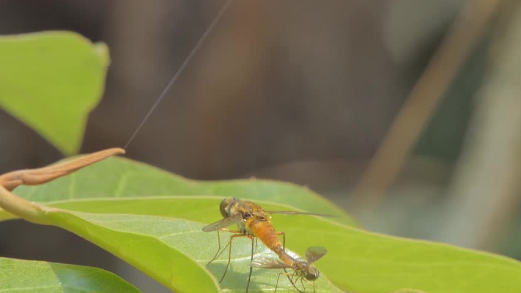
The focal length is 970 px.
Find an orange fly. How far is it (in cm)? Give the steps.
Location: (251, 230)
Edges: (204, 227), (330, 216)
Size in the image = √((330 − 204)² + (227 − 216)²) = 126 px
Real size ≈ 1.5 cm
Distance from the camera = focal length × real size / size in the image = 970 × 1.5 / 126 = 11.5 cm
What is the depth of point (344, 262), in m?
0.113
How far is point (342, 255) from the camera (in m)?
0.112
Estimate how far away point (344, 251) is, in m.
0.111
